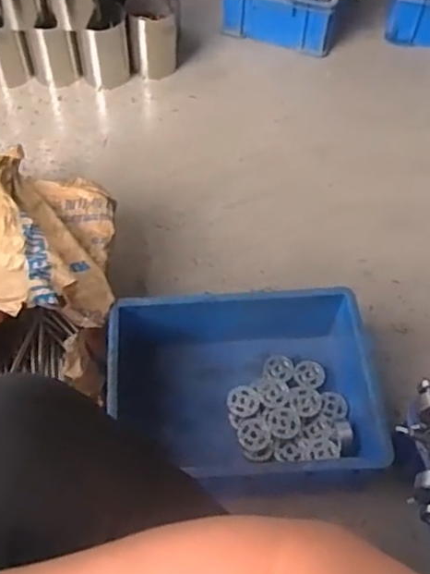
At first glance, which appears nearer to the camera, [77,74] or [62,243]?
[62,243]

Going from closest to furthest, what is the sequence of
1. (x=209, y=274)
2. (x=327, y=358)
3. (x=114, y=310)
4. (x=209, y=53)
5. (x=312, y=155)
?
1. (x=114, y=310)
2. (x=327, y=358)
3. (x=209, y=274)
4. (x=312, y=155)
5. (x=209, y=53)

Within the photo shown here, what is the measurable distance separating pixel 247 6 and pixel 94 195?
2.387 feet

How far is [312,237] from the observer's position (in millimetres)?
1251

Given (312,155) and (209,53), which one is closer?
(312,155)

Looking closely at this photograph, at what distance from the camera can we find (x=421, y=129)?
1.469m

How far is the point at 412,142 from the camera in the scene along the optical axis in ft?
4.699

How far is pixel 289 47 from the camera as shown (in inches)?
61.40

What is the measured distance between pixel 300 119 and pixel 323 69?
0.212 meters

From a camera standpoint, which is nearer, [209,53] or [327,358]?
[327,358]

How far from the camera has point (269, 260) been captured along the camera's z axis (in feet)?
4.013

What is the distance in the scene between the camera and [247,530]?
38.3 cm

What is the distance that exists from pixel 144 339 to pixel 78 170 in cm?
49.9

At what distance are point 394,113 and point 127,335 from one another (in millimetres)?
912

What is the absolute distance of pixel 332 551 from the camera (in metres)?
0.363

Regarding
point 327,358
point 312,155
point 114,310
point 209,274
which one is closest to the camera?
point 114,310

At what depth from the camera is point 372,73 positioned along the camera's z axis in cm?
158.8

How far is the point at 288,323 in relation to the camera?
107.2cm

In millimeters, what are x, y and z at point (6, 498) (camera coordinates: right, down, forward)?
(-168, 171, 490)

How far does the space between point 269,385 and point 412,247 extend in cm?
43.4

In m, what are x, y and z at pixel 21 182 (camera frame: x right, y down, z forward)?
(-0.355, -0.191, 1.113)

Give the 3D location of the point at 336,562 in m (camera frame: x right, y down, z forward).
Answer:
(0.070, 0.159, 0.358)

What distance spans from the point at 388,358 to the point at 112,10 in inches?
37.99
